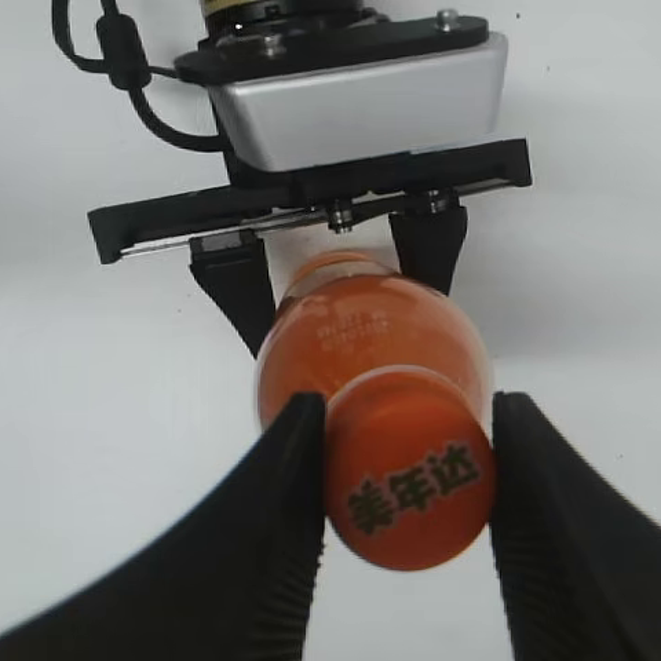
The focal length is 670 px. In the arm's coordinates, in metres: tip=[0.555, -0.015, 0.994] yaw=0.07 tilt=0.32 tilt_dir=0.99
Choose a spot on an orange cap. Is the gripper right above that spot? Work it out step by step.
Orange cap: at (406, 481)
Going straight down, the gripper lands at: (411, 447)
Gap right in the picture ≈ -0.003 m
Gap up in the picture ≈ -0.001 m
Picture right, in the arm's axes = (cos(yaw), sin(yaw)) = (cos(0.07), sin(0.07)) = (0.998, 0.070)
Picture up, in the arm's axes = (-sin(yaw), cos(yaw)) = (-0.070, 0.998)
Move = gap right * picture right + gap up * picture up = -0.003 * (0.998, 0.070) + (-0.001) * (-0.070, 0.998) = (-0.003, -0.001) m
New position = tip + move = (0.555, -0.015) + (-0.003, -0.001) = (0.552, -0.016) m
Length of the move = sqrt((-0.003)^2 + (-0.001)^2) = 0.003 m
Lined up (within 0.02 m)? 0.003 < 0.02, so yes
